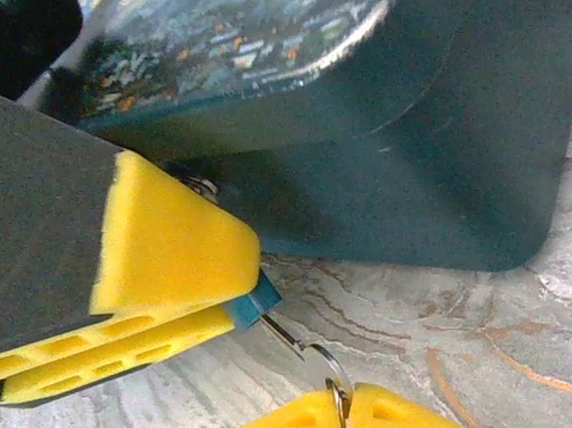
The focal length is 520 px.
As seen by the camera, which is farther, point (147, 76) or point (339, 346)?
point (339, 346)

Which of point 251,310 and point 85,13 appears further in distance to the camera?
point 85,13

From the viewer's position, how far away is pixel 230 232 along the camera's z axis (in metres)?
0.125

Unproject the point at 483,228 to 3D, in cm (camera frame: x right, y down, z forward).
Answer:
(4.2, 0.3, 10.6)

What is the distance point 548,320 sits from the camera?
11.3cm

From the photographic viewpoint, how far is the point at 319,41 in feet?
0.251

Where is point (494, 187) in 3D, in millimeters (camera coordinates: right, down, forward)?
(42, -5, 100)

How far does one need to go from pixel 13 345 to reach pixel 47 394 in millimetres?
51

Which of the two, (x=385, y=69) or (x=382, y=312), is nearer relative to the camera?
(x=385, y=69)

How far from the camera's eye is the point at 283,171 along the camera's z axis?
0.112m

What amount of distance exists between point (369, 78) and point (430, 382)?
8.2 centimetres

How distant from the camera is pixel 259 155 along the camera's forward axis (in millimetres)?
109

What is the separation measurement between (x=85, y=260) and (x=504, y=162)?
0.277 feet

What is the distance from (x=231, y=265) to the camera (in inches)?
4.86

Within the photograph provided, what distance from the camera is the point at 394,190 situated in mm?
100

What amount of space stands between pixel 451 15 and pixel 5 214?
0.286ft

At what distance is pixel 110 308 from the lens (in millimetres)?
101

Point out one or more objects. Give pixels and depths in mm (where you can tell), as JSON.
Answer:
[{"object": "blue painted box", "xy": [442, 102], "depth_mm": 85}, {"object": "small padlock", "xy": [259, 293], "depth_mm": 131}, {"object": "key", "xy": [325, 367]}]
